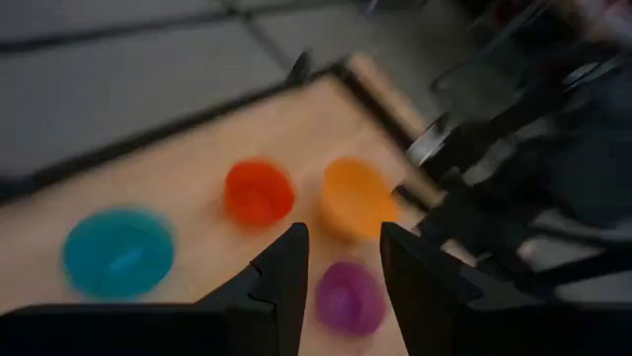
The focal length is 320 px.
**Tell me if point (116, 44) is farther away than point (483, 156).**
Yes

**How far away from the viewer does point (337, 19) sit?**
Point (337, 19) sits about 254.9 cm away.

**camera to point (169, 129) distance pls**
I'd estimate 54.3 cm.

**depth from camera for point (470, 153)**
Maybe 71.6 cm.

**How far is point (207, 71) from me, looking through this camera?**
Depth: 163.2 cm.

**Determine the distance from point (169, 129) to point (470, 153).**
~62.2 cm

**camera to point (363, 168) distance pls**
Around 62.6 cm.

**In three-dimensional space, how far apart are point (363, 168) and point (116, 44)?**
Looks like 143.3 cm.

